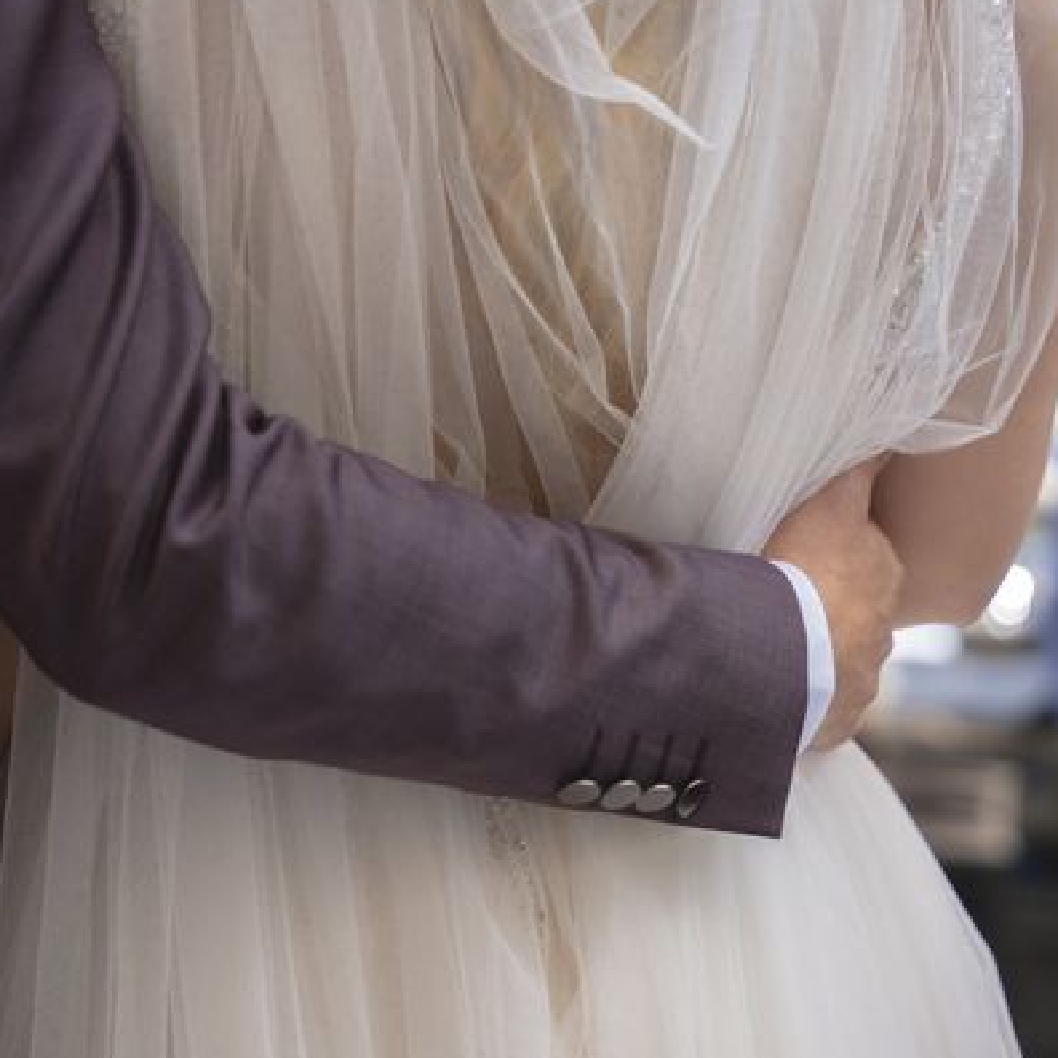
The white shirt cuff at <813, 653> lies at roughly 151.6cm from the camera.
